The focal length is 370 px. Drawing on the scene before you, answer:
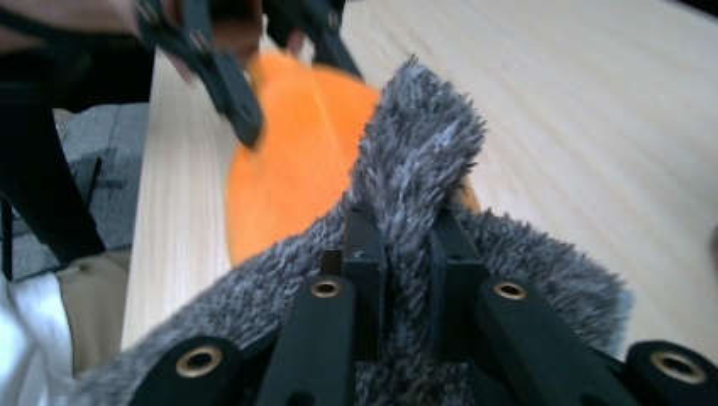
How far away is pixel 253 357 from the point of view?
0.063m

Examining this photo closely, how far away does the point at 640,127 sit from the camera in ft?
0.961

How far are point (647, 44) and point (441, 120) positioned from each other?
0.428 metres

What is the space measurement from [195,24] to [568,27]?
1.372 ft

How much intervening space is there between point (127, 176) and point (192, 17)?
4.408 feet

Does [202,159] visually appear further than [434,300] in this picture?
Yes

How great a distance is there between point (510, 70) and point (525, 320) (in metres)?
0.355

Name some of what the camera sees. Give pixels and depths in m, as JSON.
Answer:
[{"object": "orange toy", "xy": [292, 164], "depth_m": 0.137}]

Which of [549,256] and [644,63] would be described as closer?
[549,256]

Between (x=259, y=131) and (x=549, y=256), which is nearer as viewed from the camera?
(x=549, y=256)

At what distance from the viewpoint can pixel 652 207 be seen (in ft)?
0.789

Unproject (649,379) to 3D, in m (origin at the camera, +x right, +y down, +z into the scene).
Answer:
(0.040, 0.024, 0.051)

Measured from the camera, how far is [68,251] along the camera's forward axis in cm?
47.2

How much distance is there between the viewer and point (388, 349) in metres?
0.080

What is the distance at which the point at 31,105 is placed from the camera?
13.26 inches

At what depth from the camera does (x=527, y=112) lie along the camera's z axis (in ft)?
1.028

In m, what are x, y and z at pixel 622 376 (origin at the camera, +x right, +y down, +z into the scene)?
(0.041, 0.026, 0.056)

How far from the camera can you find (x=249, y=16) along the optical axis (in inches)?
7.59
